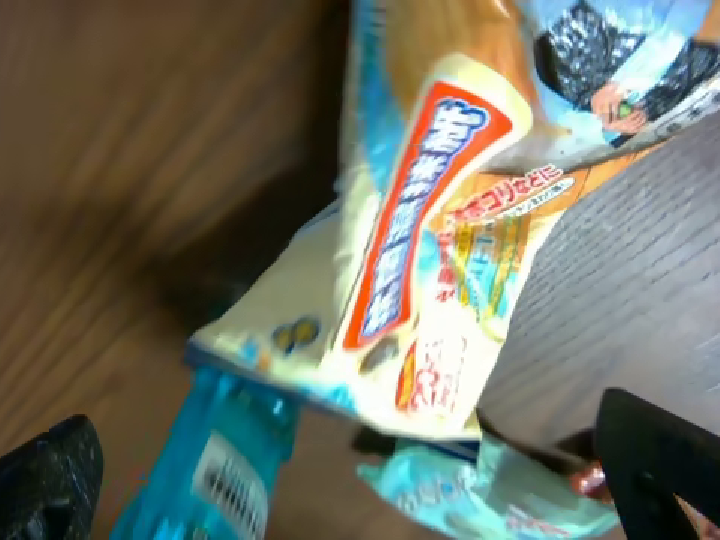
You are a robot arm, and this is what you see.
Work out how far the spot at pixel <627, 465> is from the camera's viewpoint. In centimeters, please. That's 8.4 cm.
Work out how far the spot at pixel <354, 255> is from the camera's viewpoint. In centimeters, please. That's 14.4 cm.
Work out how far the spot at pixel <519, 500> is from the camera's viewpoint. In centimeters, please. That's 24.8 cm.
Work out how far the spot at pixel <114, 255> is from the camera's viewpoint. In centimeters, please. That's 22.3 cm.
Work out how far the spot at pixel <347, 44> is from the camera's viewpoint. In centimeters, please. That's 17.1 cm.
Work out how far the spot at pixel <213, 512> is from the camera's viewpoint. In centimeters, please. That's 16.8 cm.
